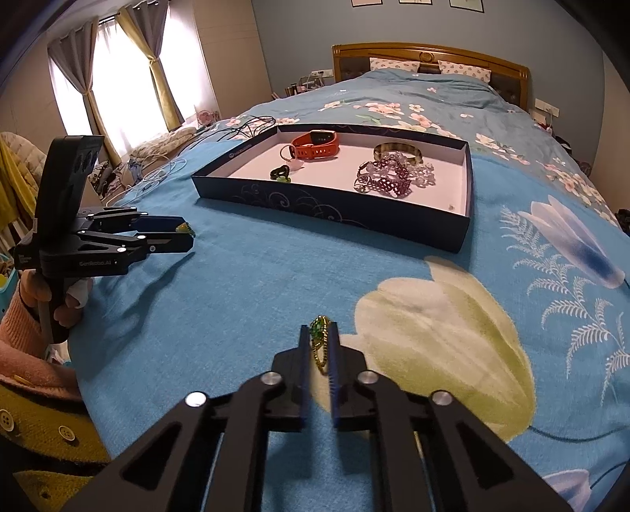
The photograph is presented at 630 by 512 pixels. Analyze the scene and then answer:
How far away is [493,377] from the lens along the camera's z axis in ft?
0.304

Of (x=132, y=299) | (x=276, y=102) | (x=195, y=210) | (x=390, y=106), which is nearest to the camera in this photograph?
(x=132, y=299)

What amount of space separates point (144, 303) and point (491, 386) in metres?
0.251

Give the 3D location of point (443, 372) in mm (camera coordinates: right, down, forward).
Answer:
(65, 51, 103)

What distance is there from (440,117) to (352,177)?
740 millimetres

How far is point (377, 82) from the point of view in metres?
1.278

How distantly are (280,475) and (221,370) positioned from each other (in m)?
0.067

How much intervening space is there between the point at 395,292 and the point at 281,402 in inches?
3.88

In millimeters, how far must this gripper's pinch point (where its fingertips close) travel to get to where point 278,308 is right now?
34

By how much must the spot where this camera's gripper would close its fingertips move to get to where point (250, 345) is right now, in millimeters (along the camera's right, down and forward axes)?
(-39, 6, 4)

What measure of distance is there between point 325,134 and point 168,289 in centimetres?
27.9

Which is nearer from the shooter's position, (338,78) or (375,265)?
(375,265)

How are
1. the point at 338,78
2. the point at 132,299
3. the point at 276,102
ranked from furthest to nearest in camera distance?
the point at 338,78 > the point at 276,102 > the point at 132,299

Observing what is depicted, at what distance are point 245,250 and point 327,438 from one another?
0.488ft

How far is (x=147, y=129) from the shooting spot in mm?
1681

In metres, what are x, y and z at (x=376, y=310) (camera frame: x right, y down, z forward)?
(0.035, 0.022, 0.137)

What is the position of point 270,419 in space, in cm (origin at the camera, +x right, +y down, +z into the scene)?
(-1.4, 4.4, 6.3)

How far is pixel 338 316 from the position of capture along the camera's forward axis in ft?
0.452

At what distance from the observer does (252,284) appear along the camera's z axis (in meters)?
0.164

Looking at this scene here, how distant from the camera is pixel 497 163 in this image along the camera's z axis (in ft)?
0.747

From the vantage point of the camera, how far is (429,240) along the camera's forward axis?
15.9 centimetres

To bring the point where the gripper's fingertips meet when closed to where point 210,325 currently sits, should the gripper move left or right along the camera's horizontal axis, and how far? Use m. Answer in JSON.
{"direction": "left", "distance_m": 0.070}

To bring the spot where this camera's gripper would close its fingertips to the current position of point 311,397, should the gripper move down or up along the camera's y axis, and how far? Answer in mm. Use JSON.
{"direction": "down", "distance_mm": 25}

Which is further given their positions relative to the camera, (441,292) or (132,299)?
(132,299)

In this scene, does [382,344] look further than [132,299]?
No

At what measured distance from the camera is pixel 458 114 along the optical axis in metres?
0.744

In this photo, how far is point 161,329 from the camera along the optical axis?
148mm
